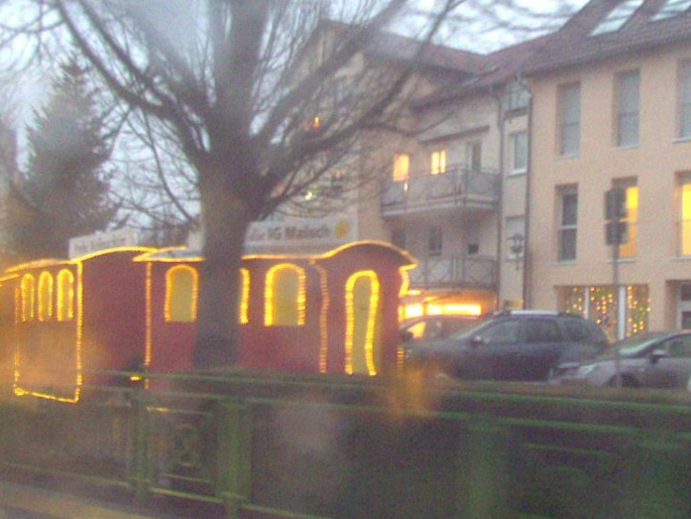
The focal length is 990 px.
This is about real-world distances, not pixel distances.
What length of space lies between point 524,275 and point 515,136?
4.59m

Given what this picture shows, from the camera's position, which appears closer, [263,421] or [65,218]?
[263,421]

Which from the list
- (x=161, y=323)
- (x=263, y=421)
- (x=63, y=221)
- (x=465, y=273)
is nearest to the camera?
(x=263, y=421)

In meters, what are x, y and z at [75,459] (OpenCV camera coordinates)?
(-2.26, 1.64, 8.34)

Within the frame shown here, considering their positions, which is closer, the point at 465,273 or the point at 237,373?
the point at 237,373

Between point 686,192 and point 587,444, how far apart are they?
73.9 ft

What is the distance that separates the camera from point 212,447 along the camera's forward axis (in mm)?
6928

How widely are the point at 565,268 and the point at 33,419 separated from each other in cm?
2130

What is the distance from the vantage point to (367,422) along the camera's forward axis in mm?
5967

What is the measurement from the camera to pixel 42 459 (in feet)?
28.2

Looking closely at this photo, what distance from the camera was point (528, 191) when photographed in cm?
2938

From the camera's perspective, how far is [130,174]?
1790 cm

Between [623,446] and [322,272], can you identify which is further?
[322,272]

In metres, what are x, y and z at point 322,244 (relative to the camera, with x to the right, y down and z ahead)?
(-0.26, -0.18, 12.13)

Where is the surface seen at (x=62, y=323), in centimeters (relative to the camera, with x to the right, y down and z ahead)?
(-390, 87, 1382)

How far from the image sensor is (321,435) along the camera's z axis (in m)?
6.17

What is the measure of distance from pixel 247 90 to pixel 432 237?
2908 cm

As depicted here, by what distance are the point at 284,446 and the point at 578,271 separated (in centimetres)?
2243

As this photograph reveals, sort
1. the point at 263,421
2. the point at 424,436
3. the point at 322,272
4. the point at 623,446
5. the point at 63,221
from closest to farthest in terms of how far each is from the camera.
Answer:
the point at 623,446 → the point at 424,436 → the point at 263,421 → the point at 322,272 → the point at 63,221

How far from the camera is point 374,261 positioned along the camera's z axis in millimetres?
11926

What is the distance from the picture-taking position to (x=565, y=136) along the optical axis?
2880 centimetres

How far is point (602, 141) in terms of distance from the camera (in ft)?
89.9

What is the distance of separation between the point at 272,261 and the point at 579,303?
18.8m
